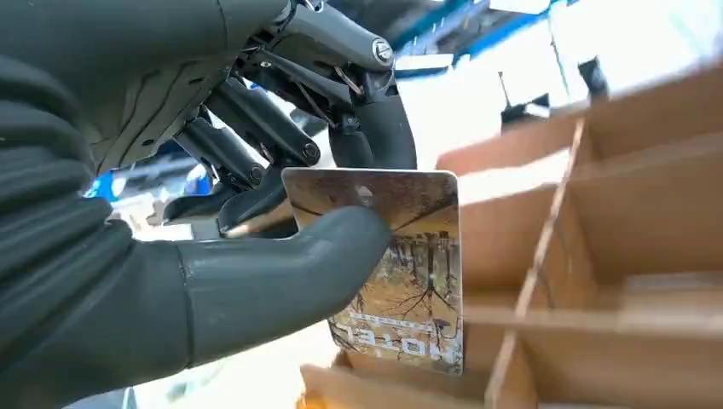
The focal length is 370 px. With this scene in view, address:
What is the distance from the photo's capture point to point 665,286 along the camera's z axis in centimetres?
15.0

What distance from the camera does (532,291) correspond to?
0.12 meters

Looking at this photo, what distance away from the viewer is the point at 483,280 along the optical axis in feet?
0.65

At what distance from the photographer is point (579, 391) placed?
104 mm

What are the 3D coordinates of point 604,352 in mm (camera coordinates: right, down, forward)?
(61, 37, 95)

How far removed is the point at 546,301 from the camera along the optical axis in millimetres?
129

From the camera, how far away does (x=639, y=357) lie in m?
0.09

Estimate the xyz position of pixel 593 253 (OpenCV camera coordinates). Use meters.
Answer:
(0.101, 0.019, 0.165)

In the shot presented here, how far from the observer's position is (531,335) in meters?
0.11

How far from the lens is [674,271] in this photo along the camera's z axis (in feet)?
0.49
